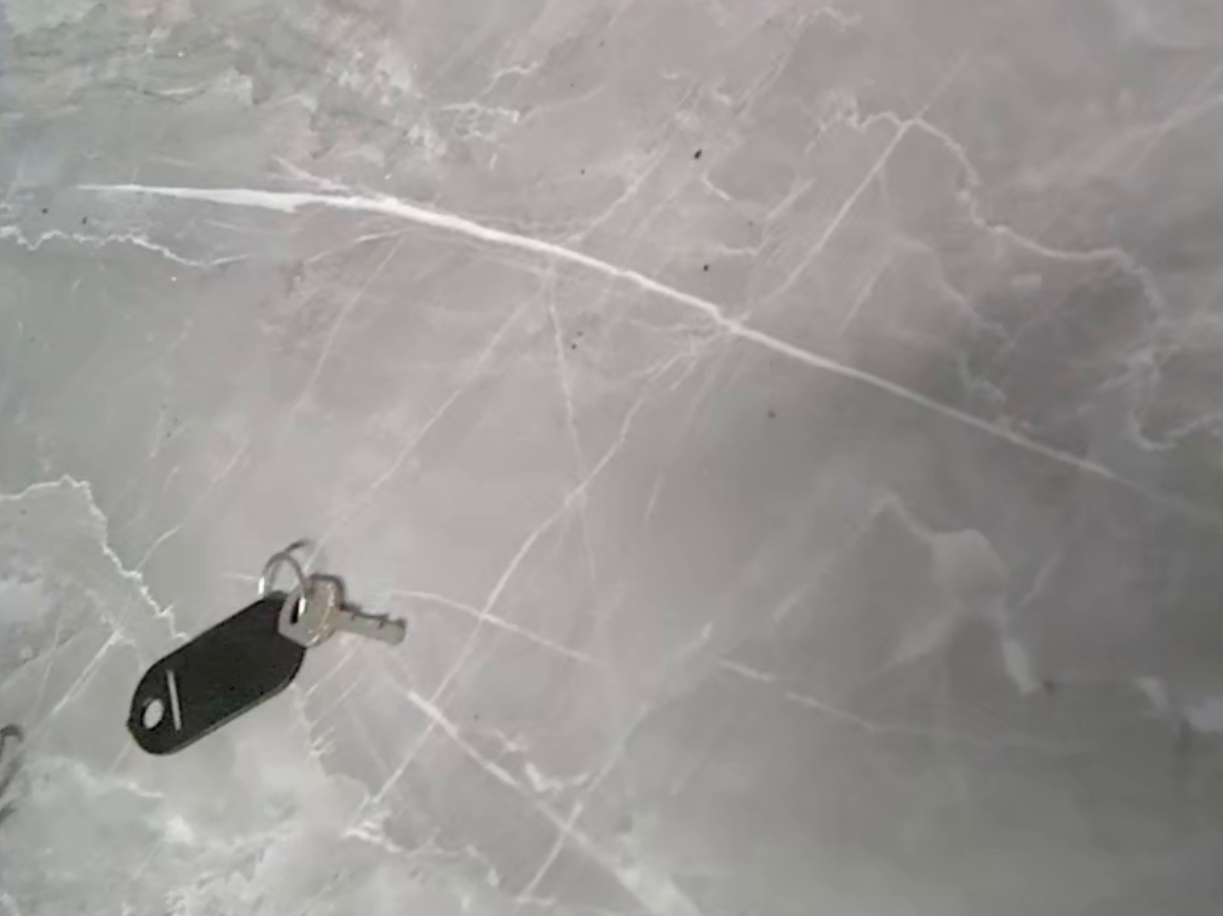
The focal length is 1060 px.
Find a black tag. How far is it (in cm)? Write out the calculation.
Location: (229, 670)
Edges: (128, 727), (283, 637)
Span in the image = √((283 - 128)² + (727 - 637)²) = 179 px
Real span ≈ 4.4 cm
Depth = focal length · real span / span in the image = 1060 · 4.4 / 179 = 26.1 cm
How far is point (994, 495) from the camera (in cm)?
17.2
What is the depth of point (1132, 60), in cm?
18.3
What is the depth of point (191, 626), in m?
0.267
